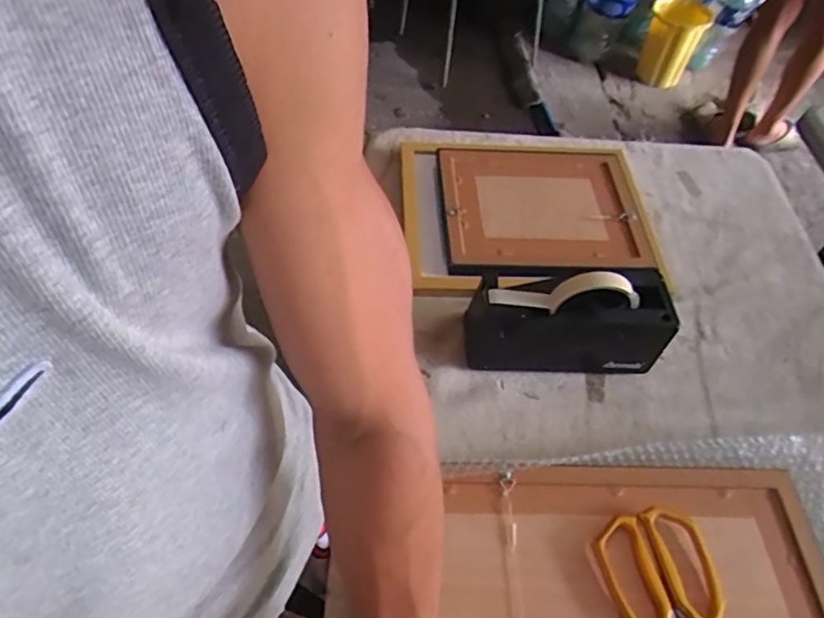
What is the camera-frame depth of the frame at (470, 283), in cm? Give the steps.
Opposite edges: (400, 221), (651, 219)
Actual span parallel to the image plane ≈ 33.0 cm
Apparent span = √((651 - 400)² + (221 - 219)²) = 251 px
Focal length ≈ 590 px
Distance from the camera = focal length × actual span / apparent span = 590 × 33.0 / 251 = 77.6 cm
